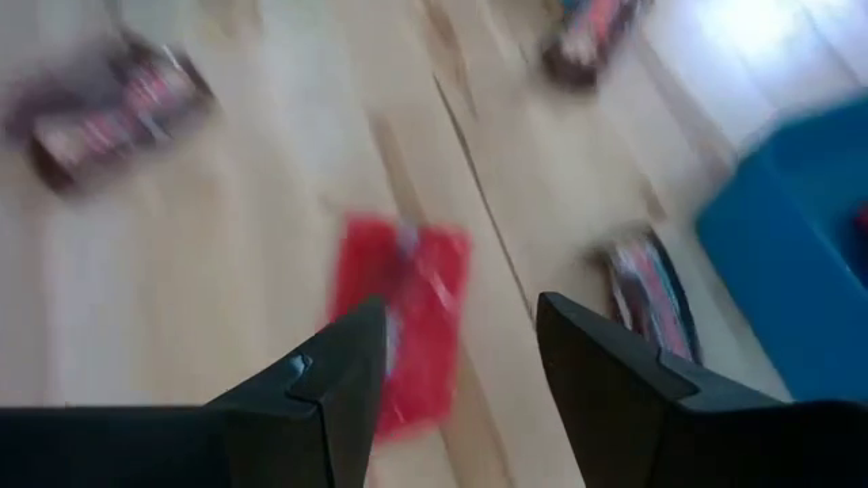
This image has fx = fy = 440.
1. Panning a tight window horizontally from the red packet at (402, 262) toward the dark brown PayDay mini bar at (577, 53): is that a pan to the left or right?
right
2. If the gripper's shell got scuffed by the dark brown PayDay mini bar, which side, left or right in the camera's view, would the scuff least likely be on?
left
3. If objects were handed over in order from the top of the image to the bottom, which of the red packet at (402, 262) or the dark brown PayDay mini bar would be handed over first?
the dark brown PayDay mini bar
4. Which side should I shove the blue plastic bin at (784, 244) from, left or right, so it slides out of the frame across the closer side edge?
left
